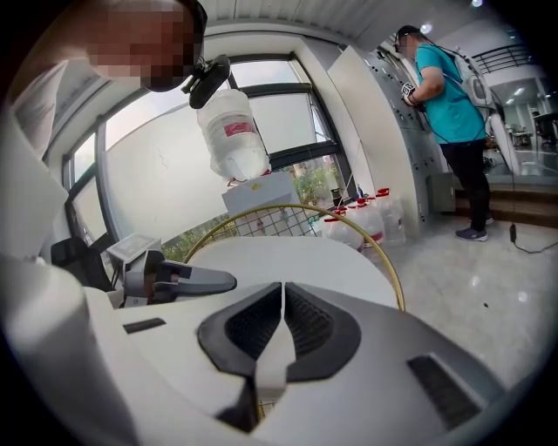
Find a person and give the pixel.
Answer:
(445, 88)

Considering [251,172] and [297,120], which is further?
[297,120]

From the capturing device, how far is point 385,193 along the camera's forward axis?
890 mm

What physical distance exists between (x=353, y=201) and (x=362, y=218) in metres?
0.666

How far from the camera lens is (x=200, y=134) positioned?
991 millimetres

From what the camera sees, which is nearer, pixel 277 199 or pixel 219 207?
pixel 277 199

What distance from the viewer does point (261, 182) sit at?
511 mm

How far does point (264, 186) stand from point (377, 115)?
3.774 feet

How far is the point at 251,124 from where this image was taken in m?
0.527

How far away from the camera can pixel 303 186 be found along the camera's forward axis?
1.475 meters

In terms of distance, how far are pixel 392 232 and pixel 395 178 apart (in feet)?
1.511

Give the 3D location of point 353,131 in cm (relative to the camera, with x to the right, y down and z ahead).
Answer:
(71.2, -88.0, 105.7)

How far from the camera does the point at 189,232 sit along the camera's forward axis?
1096 millimetres

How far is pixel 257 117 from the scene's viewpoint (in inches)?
44.36

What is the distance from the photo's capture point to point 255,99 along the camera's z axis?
107.0 cm

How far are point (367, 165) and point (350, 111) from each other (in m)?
0.569

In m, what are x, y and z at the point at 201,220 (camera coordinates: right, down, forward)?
(-0.734, -0.002, 1.109)

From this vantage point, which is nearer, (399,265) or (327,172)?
(399,265)
